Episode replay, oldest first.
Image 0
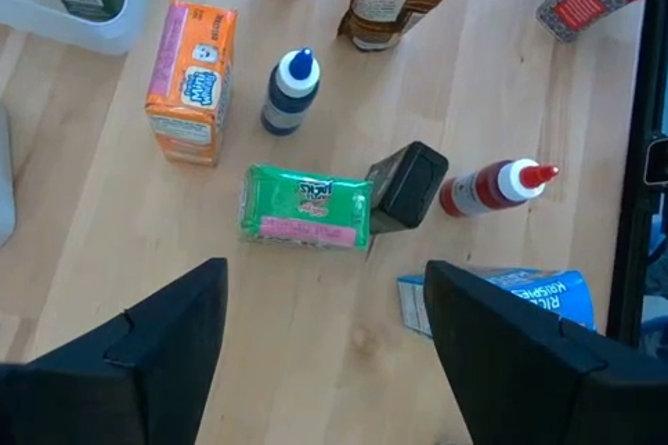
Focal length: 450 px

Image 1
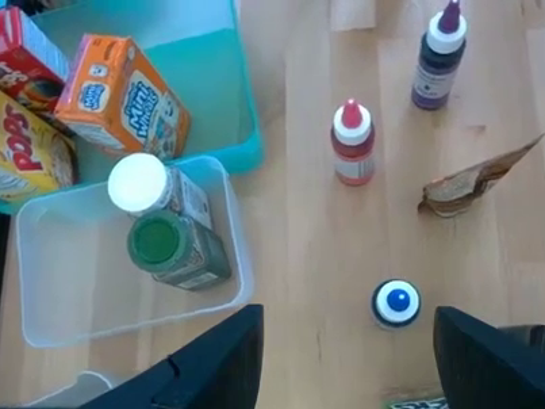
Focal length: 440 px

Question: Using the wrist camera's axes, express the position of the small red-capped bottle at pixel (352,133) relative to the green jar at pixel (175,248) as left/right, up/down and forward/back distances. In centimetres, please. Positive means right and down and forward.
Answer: 12.4, -8.4, 1.5

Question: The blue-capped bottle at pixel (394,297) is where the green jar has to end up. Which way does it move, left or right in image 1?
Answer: right

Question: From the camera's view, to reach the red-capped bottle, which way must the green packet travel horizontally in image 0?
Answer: right

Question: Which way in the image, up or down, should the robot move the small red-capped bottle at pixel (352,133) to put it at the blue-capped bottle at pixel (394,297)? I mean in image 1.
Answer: down

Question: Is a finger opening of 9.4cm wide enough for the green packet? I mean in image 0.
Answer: yes

